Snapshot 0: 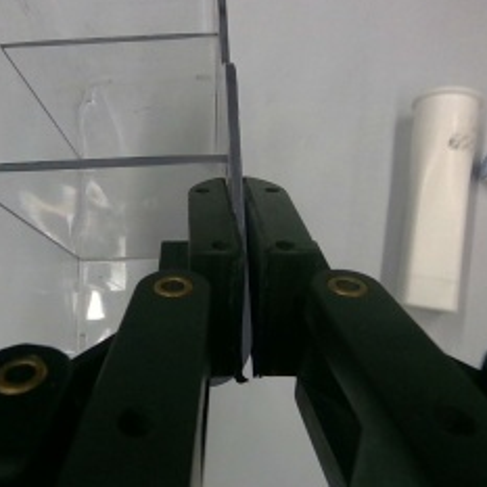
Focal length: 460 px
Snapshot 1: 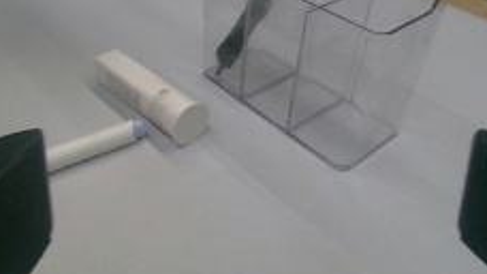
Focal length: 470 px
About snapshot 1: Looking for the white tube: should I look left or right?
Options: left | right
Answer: left
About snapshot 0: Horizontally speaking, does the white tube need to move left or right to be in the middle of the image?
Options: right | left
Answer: left
